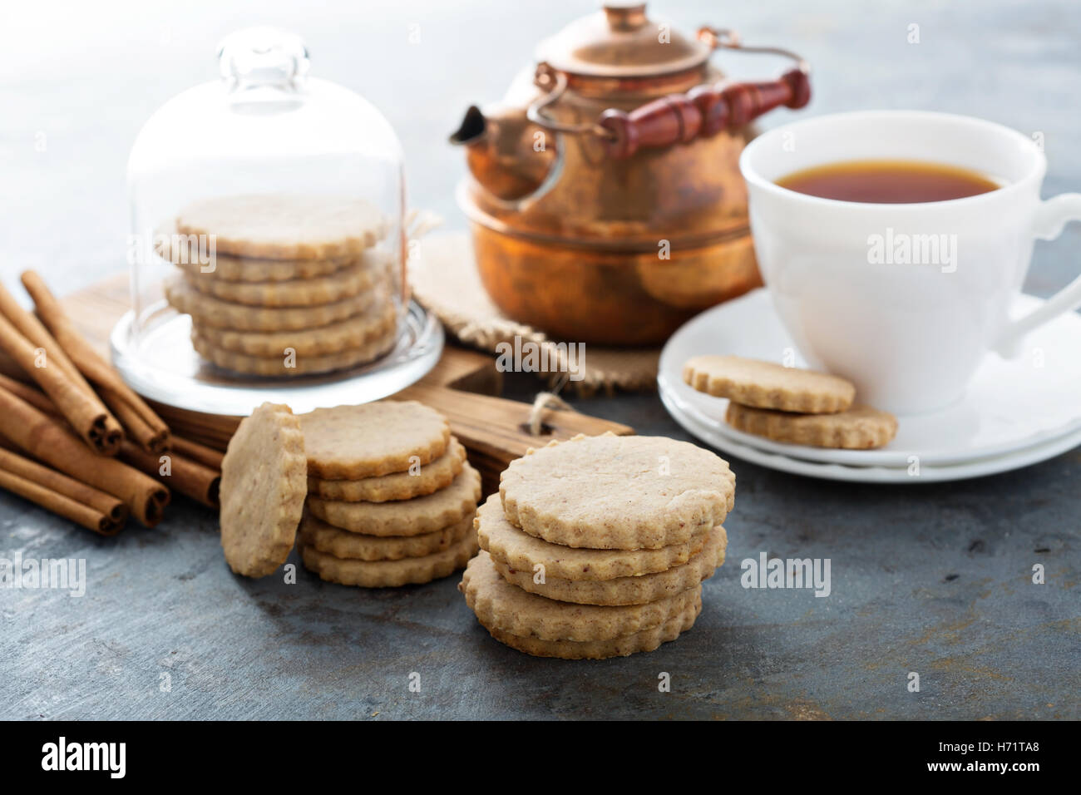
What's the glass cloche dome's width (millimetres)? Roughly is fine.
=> ~88 mm
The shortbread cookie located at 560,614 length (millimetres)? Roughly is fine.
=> ~61 mm
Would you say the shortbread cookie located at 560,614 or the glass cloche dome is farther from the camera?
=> the glass cloche dome
